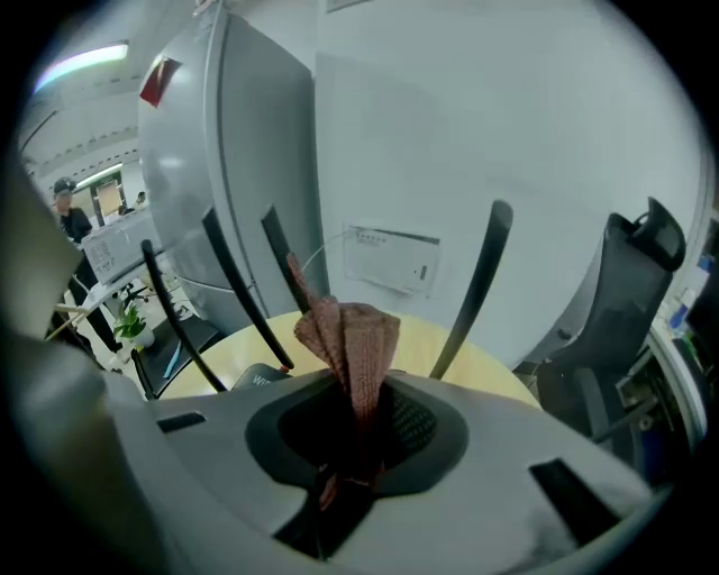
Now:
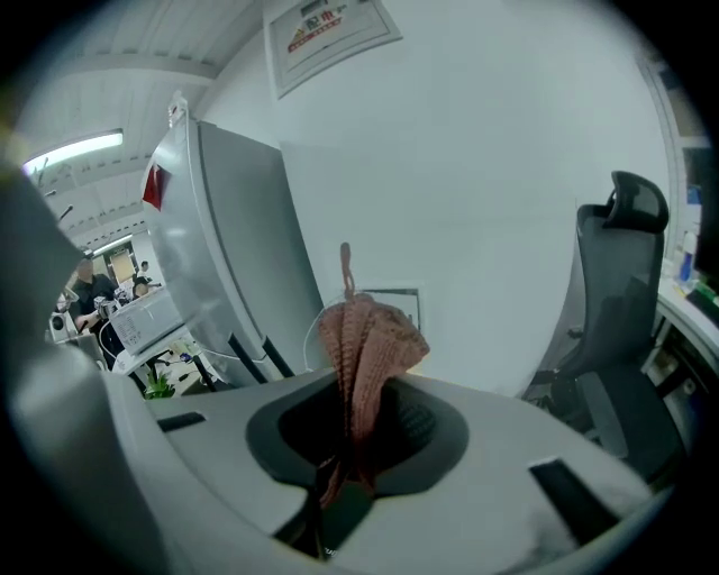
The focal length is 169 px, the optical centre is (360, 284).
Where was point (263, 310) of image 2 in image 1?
[256, 235]
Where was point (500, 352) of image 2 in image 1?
[502, 329]
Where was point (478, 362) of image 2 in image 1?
[477, 335]
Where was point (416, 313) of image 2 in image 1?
[433, 265]
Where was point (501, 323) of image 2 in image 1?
[513, 300]
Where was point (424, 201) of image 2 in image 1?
[471, 145]
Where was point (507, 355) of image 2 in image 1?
[507, 335]
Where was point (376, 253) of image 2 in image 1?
[404, 190]
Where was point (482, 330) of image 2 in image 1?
[492, 302]
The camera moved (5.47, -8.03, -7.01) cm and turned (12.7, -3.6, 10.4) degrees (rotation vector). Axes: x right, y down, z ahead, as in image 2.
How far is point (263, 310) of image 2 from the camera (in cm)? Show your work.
In image 1: (256, 235)
Lens distortion: too large to triangulate
Estimated depth ≈ 56.1 cm
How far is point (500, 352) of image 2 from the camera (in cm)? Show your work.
In image 1: (502, 329)
Lens distortion: too large to triangulate
Estimated depth ≈ 49.0 cm
